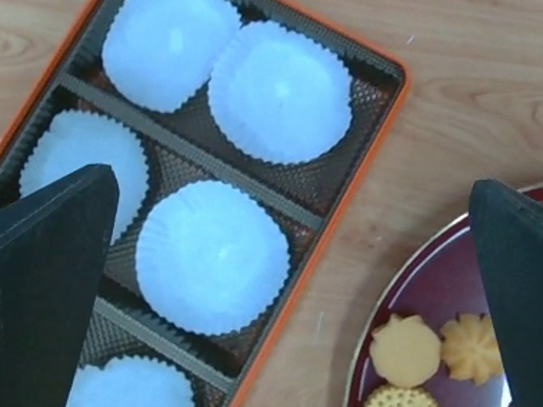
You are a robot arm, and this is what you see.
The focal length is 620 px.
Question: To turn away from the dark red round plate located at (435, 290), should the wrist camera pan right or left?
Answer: left

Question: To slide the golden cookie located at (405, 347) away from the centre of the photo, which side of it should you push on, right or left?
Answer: left

